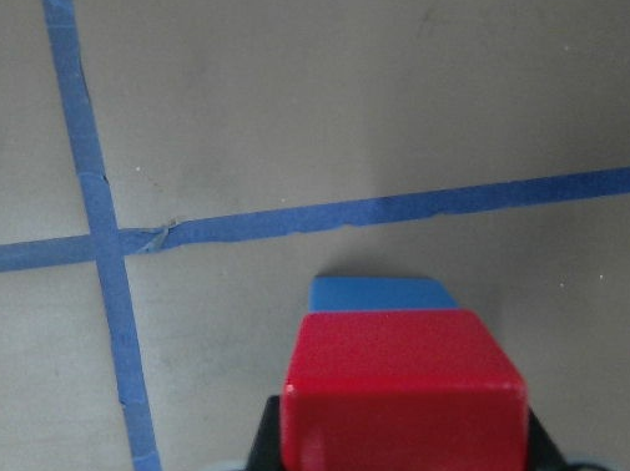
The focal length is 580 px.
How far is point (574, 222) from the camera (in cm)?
21.7
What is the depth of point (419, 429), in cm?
12.9
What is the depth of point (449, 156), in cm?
21.0
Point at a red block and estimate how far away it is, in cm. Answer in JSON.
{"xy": [404, 405], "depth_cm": 12.8}
